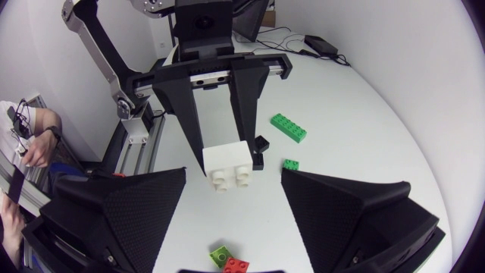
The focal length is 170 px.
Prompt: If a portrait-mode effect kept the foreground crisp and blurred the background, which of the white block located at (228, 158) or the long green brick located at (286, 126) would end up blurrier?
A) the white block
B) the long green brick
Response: B)

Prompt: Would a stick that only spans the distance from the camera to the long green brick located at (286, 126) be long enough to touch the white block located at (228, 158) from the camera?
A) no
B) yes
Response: B)

